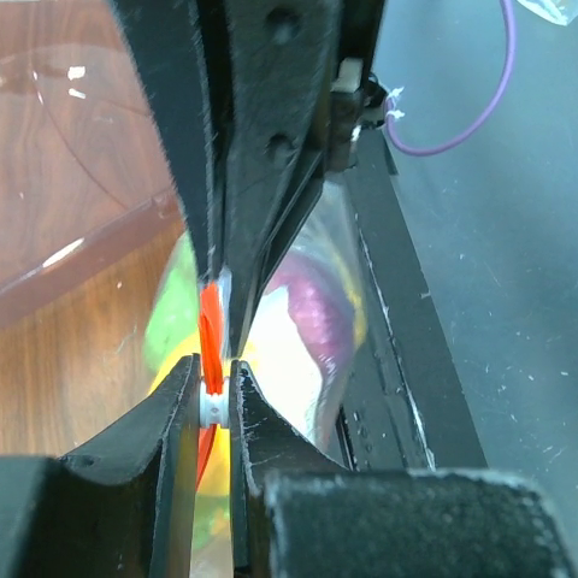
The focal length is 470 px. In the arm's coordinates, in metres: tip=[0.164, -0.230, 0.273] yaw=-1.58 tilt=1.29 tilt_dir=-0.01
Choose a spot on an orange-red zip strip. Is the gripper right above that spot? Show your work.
Orange-red zip strip: at (210, 331)
Spot straight below the gripper: (215, 370)
Gap right in the image ≈ -0.001 m
Gap up in the image ≈ 0.009 m
Image right, in the arm's axes = (cos(yaw), sin(yaw)) = (cos(-1.58), sin(-1.58)) = (-0.009, -1.000)
Image up, in the arm's axes = (-sin(yaw), cos(yaw)) = (1.000, -0.009)
Move = gap right * image right + gap up * image up = -0.001 * (-0.009, -1.000) + 0.009 * (1.000, -0.009) = (0.009, 0.001) m
Target = tip + move = (0.164, -0.230) + (0.009, 0.001) = (0.173, -0.229) m
Distance to move = sqrt(0.009^2 + 0.001^2) = 0.009 m
Lined up (within 0.02 m)? 0.009 < 0.02, so yes
